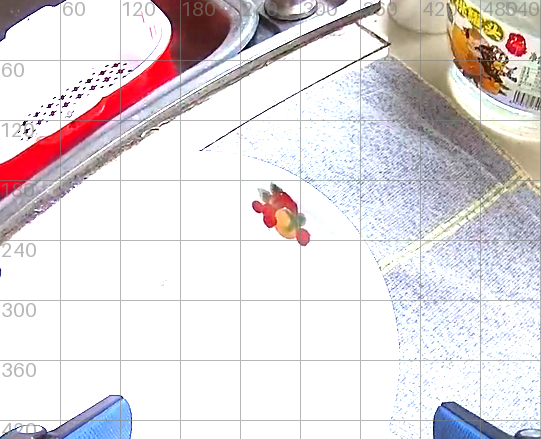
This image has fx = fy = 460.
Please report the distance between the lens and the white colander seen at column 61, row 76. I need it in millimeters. 449 mm
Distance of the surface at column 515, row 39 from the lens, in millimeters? 197 mm
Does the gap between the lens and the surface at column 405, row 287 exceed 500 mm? No
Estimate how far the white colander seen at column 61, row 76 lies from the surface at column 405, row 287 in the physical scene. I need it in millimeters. 415 mm
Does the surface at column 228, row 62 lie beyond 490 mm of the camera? No
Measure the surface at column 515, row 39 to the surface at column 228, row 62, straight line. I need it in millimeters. 185 mm
